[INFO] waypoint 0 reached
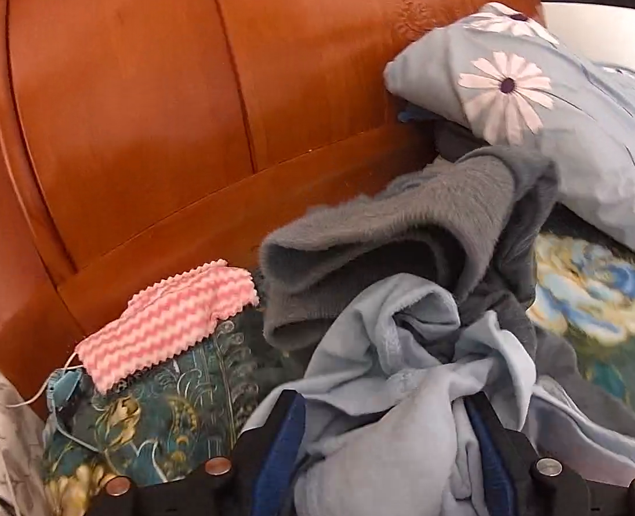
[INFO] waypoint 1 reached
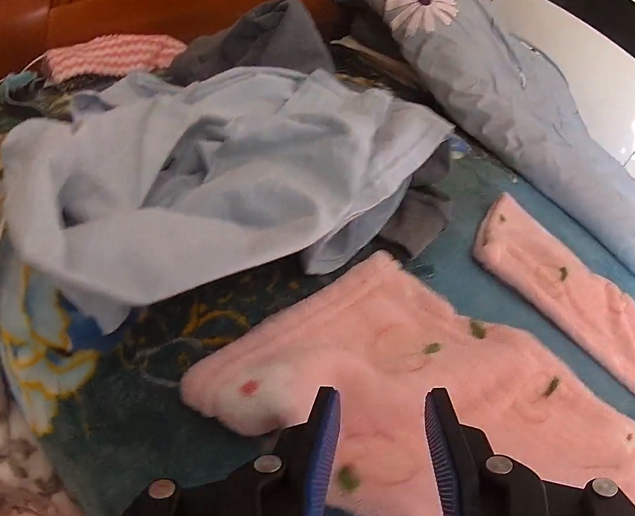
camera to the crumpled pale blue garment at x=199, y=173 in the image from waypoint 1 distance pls 9.3 inches.
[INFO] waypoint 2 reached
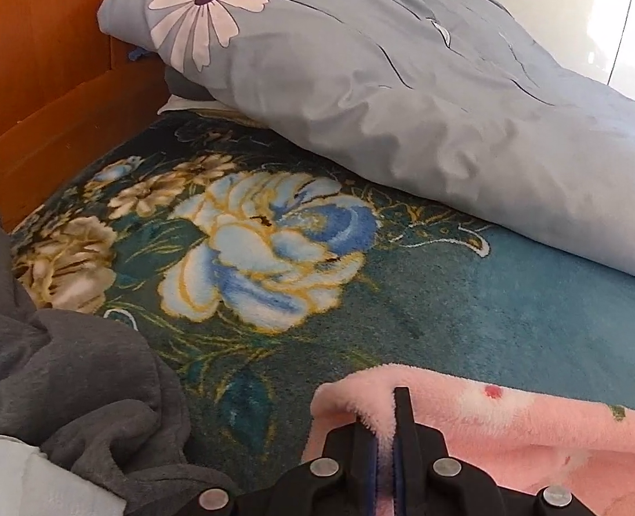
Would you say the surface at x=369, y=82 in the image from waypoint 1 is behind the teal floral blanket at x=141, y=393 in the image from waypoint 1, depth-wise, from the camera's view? Yep.
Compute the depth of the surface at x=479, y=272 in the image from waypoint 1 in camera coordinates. 12.7 inches.
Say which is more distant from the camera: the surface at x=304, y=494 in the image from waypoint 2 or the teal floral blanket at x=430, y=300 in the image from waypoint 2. The teal floral blanket at x=430, y=300 in the image from waypoint 2.
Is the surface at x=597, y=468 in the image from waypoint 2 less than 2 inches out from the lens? Nope.
